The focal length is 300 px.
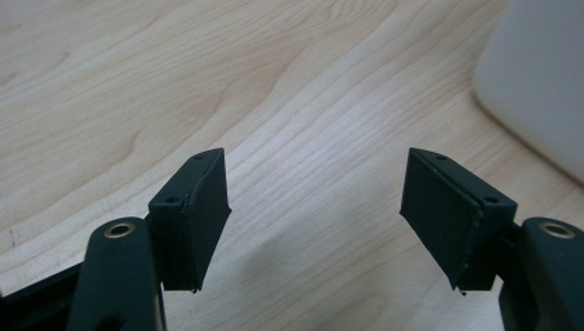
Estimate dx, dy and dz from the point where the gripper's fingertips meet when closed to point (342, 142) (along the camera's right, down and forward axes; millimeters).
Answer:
(15, -19, 33)

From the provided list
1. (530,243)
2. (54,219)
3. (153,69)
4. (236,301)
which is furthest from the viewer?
(153,69)

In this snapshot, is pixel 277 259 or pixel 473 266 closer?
pixel 473 266

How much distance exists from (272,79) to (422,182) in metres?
0.111

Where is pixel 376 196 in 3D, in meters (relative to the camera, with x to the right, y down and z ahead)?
(0.037, 0.013, 0.131)

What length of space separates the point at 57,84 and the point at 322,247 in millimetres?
185

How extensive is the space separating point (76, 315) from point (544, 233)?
3.56 inches

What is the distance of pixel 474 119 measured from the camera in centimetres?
15.1

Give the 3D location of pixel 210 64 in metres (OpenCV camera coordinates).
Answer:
(-0.050, -0.062, 0.183)

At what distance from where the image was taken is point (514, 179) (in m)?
0.132

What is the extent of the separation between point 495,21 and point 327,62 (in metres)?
0.117

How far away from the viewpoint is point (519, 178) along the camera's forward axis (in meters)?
0.132

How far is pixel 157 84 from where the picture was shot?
175 mm

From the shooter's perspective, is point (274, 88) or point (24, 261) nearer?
point (24, 261)

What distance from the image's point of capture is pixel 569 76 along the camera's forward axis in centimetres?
11.0

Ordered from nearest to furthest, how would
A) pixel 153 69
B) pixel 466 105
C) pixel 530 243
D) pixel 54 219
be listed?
pixel 530 243
pixel 54 219
pixel 466 105
pixel 153 69

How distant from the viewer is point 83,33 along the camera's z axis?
207 mm

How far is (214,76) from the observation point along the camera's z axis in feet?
0.580

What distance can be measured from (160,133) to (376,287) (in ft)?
0.415

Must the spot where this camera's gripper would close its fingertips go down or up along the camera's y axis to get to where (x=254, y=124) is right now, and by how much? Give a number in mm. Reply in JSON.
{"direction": "up", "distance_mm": 29}

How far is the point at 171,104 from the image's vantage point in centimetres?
16.6

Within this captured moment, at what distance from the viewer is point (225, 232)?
12.6 centimetres

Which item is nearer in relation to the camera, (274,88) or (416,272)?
(416,272)

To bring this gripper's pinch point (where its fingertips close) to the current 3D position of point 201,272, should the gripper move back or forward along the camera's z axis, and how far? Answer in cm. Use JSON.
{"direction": "back", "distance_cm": 3.5}

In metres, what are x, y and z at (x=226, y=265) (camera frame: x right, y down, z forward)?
(-0.026, 0.039, 0.118)

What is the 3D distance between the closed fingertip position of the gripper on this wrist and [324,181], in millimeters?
23

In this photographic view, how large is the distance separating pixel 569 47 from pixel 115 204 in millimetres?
191
